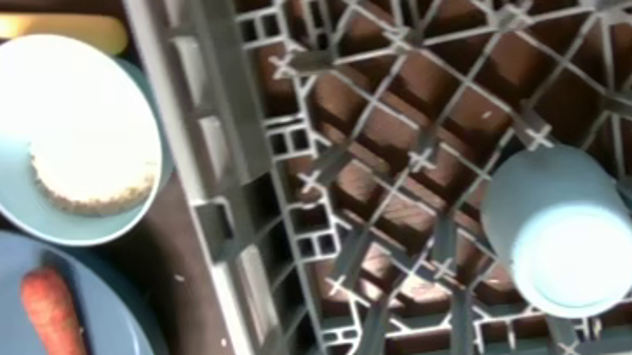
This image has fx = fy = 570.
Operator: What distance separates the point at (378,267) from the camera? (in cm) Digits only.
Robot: 36.6
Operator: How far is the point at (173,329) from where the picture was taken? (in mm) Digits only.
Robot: 415
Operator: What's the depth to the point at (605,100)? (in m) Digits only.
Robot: 0.299
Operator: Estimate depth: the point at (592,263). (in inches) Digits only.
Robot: 8.9
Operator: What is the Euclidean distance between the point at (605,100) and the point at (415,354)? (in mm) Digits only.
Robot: 202
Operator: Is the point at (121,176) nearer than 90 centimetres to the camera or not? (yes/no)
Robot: yes
